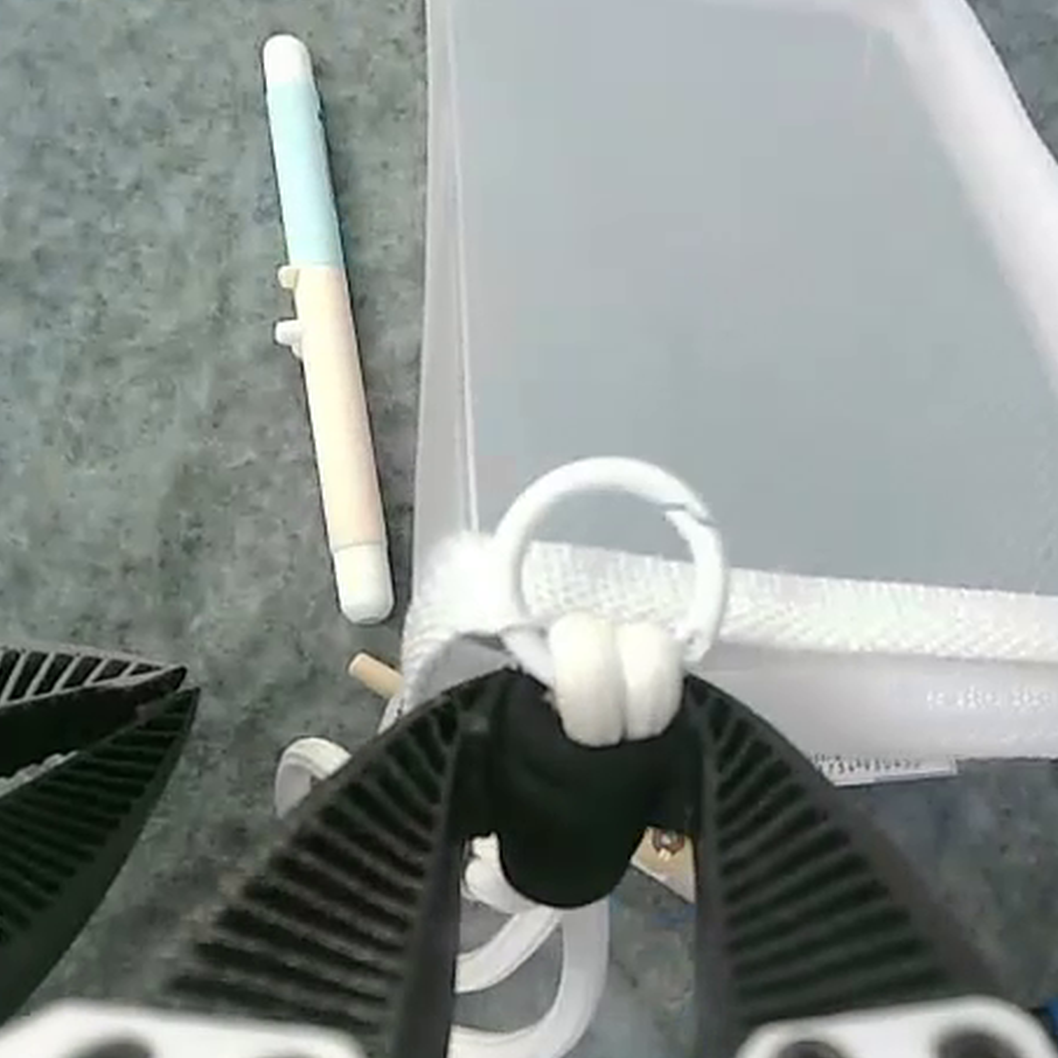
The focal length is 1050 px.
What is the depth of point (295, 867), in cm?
9.5
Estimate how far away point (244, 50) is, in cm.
29.8
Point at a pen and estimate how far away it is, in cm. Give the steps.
Pixel: (323, 321)
Opposite edges: (276, 337), (354, 325)
Span in the image = √((354 - 276)² + (337 - 325)²) = 79 px
True span ≈ 2.0 cm
Distance from the camera = focal length × true span / span in the image = 1050 × 2.0 / 79 = 26.6 cm
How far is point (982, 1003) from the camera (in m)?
0.080
